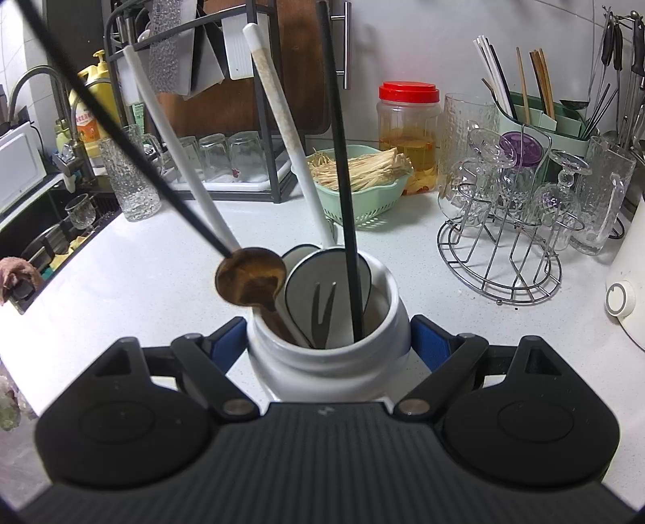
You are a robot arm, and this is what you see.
Is pixel (73, 195) or is pixel (202, 279) the farther one from the camera?
a. pixel (73, 195) b. pixel (202, 279)
-> a. pixel (73, 195)
Is pixel (227, 332) further away from the camera than pixel (449, 237)?
a. No b. Yes
-> a. No
In this image, which is closer: pixel (377, 354) or pixel (367, 39)?
a. pixel (377, 354) b. pixel (367, 39)
-> a. pixel (377, 354)
What's the distance from my viewpoint to pixel (80, 144)?
a. 146.3 centimeters b. 92.3 centimeters c. 232.0 centimeters d. 58.2 centimeters
-> d. 58.2 centimeters
What is the Euclidean distance between pixel (377, 354) and pixel (227, 332)?
a. 3.8 centimeters b. 8.6 centimeters c. 2.5 centimeters d. 5.7 centimeters
-> d. 5.7 centimeters
